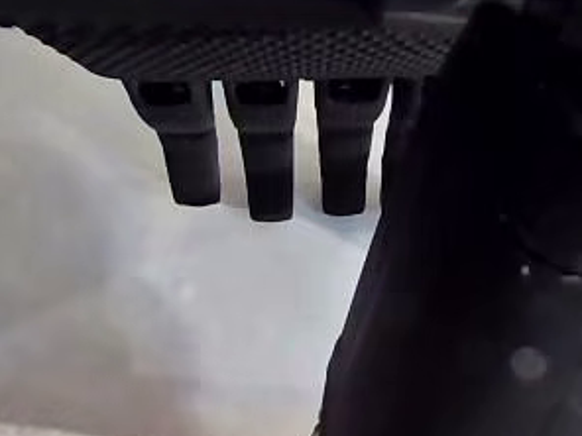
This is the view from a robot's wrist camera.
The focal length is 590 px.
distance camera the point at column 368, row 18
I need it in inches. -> The point at column 368, row 18 sits about 2.3 in away.
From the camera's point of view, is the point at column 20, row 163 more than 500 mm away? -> No.
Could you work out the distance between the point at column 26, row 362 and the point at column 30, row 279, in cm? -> It comes to 2.6 cm.
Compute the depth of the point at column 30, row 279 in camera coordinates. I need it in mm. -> Its depth is about 202 mm.
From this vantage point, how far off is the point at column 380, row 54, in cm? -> I'd say 7.0 cm.
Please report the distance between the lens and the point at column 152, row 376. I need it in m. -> Roughly 0.197 m from the viewpoint.
